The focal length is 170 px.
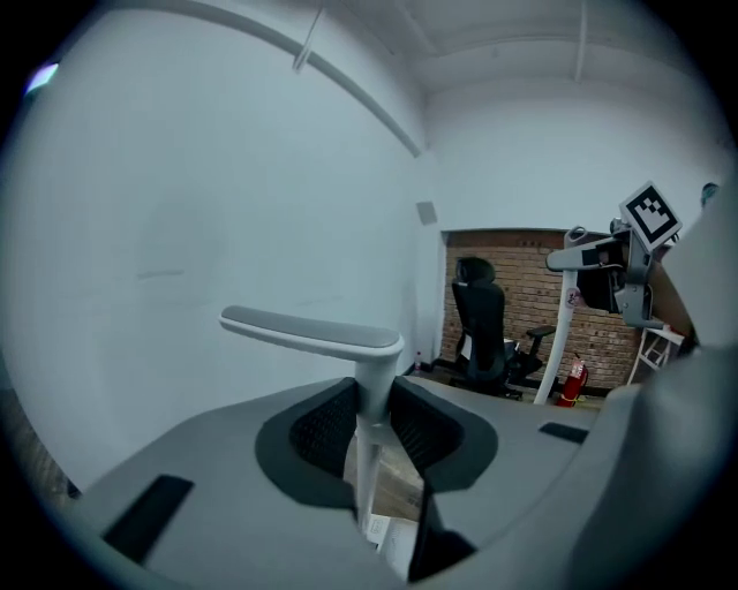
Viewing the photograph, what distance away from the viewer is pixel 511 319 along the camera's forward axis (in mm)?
1283

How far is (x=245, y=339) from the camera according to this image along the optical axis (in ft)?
1.647

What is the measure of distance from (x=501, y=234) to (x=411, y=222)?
0.812m

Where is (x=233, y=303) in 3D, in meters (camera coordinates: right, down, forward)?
(-0.427, 0.032, 0.468)

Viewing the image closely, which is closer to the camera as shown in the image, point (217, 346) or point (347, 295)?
point (217, 346)

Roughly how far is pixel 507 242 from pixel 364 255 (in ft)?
4.186

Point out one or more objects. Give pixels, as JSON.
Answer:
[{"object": "stem", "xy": [367, 433]}, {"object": "crossbar", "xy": [310, 330]}, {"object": "brick wall", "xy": [599, 335]}]

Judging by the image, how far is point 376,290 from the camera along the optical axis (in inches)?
41.38

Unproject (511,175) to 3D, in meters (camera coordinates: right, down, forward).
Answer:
(1.170, -0.973, 1.030)

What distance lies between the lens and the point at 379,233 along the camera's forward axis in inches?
40.03

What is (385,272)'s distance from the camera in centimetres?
111.2

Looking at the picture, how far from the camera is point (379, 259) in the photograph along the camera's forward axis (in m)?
1.047

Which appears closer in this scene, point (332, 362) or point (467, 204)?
point (332, 362)

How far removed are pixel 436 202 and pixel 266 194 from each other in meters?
1.415

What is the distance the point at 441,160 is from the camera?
1323 mm

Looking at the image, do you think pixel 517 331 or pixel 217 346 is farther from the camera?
pixel 517 331

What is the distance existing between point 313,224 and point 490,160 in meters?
1.588

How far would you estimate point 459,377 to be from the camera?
138.4cm
